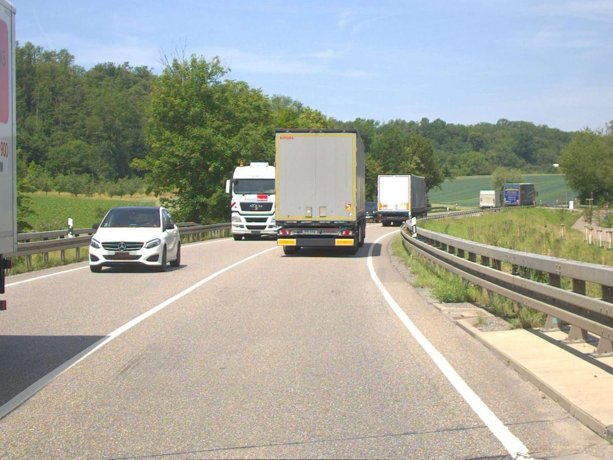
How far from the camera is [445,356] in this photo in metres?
13.8

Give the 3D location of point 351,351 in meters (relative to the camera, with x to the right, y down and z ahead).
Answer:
(0.49, 1.31, 14.20)

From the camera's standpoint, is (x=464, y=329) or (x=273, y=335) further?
(x=464, y=329)

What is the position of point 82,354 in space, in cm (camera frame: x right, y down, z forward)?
(-234, 129, 1365)

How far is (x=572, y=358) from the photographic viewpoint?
12.6 meters

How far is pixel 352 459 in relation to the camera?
8.31 meters

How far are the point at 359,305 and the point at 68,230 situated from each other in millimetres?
17178

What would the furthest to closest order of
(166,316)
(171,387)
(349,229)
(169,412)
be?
(349,229)
(166,316)
(171,387)
(169,412)

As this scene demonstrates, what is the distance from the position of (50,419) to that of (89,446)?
1.09 meters

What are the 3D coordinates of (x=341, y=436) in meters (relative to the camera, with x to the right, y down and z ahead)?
(0.24, 1.42, 9.15)

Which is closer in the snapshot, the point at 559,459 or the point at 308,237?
the point at 559,459

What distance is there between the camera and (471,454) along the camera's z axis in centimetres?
844

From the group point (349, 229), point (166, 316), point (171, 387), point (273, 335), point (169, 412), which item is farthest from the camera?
point (349, 229)

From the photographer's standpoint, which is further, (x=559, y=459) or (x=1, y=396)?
(x=1, y=396)

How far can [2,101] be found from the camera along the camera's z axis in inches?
486

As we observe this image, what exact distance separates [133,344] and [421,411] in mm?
5399

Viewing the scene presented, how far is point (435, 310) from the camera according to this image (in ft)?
66.8

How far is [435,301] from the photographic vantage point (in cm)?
2247

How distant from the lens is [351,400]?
10.7 m

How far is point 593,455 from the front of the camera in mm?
8322

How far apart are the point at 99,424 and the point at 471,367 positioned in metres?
4.67

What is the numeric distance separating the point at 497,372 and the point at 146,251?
19545 millimetres

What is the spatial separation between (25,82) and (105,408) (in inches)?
174
